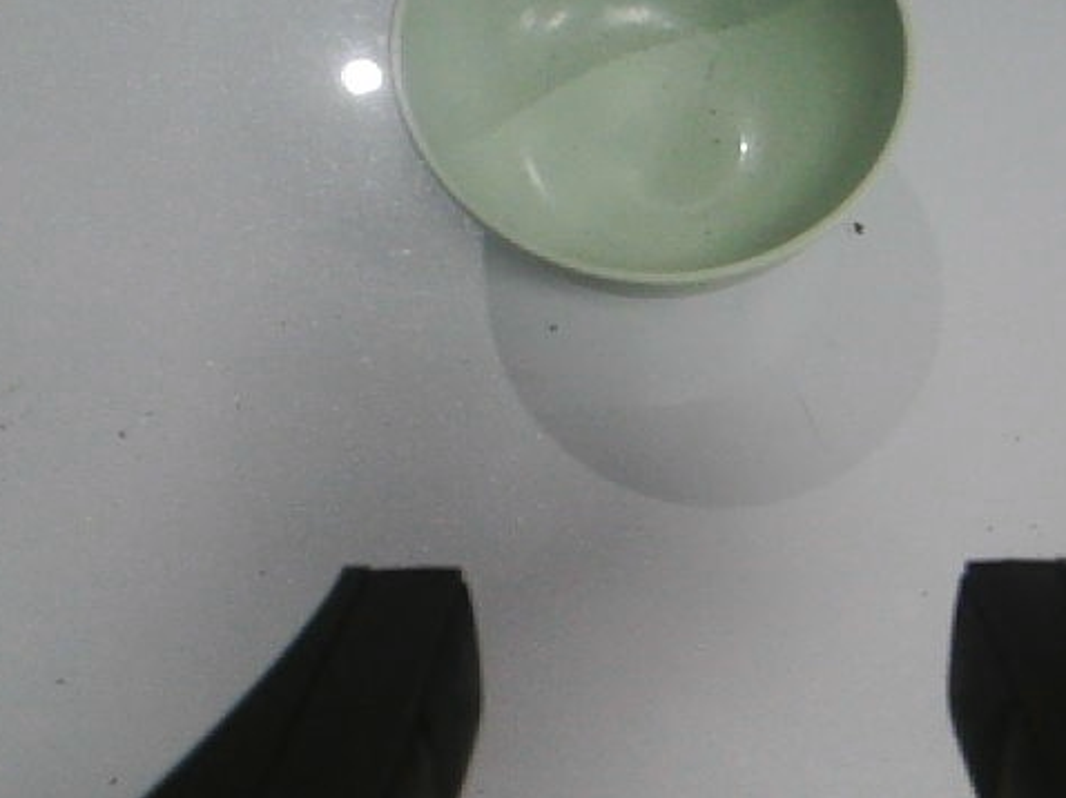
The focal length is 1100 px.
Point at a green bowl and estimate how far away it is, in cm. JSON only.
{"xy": [650, 34], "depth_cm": 35.3}
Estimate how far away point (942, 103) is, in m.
0.355
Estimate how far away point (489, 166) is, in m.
0.327
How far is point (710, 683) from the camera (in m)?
0.298
